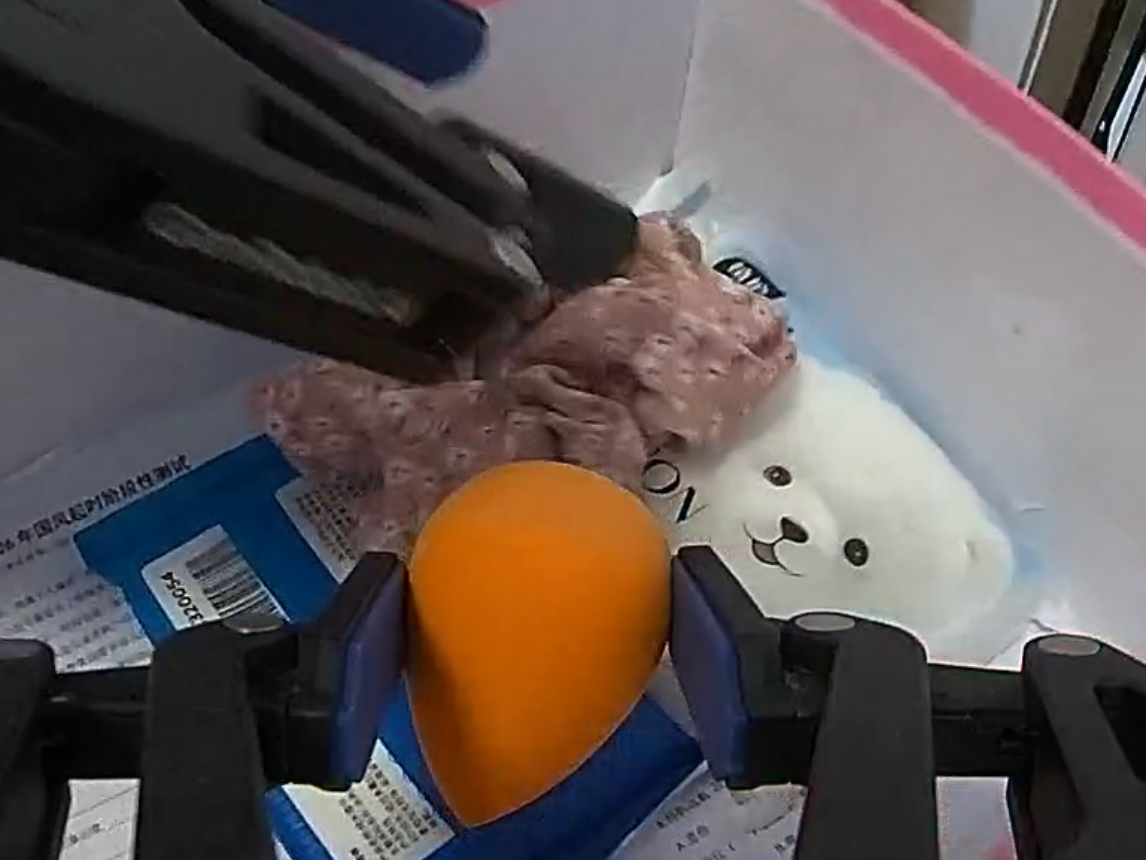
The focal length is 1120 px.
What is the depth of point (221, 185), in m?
0.099
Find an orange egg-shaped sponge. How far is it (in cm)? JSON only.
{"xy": [540, 576], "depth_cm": 12.7}
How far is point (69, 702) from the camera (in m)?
0.084
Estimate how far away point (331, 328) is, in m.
0.119
